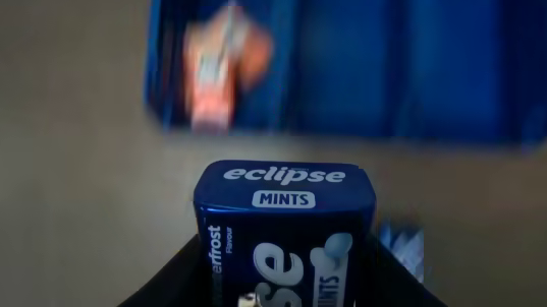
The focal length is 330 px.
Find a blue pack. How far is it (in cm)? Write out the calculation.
Location: (285, 211)
Opposite edges: (199, 233), (367, 233)
Size in the image = 367 − 199 = 168 px
Real size ≈ 3.2 cm
Depth = focal length × real size / size in the image = 330 × 3.2 / 168 = 6.3 cm
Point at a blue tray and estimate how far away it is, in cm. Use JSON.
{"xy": [417, 25], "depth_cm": 29.0}
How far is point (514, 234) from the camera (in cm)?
28.7
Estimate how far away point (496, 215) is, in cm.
29.0
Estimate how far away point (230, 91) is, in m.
0.273
